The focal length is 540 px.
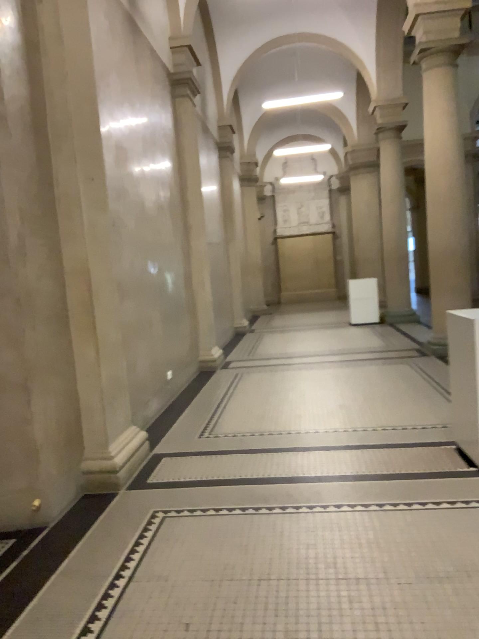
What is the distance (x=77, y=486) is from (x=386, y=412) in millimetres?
2702

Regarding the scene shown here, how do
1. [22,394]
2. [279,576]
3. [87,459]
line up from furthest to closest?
[87,459] → [22,394] → [279,576]

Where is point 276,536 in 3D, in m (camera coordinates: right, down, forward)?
(0.19, 1.15, 2.83)

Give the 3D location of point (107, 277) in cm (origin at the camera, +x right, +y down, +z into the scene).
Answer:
(-97, -30, 393)

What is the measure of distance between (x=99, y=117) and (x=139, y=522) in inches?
114

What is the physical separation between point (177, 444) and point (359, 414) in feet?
5.37

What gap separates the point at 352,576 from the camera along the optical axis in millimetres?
2418

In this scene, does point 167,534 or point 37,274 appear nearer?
point 167,534

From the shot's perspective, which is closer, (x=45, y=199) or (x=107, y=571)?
(x=107, y=571)

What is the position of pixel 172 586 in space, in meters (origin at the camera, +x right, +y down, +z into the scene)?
(-0.31, 1.23, 2.47)

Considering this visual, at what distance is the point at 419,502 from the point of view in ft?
10.2

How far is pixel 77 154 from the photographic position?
375 centimetres

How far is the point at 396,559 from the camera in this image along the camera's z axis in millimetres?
2533

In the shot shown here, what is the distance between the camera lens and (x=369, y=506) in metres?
3.10

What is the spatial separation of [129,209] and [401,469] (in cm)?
316

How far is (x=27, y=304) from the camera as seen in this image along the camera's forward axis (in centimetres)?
317

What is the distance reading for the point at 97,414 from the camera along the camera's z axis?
3740mm

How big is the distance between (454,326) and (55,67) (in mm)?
3270

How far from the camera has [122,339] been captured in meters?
4.28

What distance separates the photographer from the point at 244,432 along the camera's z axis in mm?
4648

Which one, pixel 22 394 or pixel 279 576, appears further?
pixel 22 394

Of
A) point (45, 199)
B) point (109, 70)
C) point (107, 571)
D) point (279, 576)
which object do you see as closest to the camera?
point (279, 576)

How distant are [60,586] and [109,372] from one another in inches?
63.6
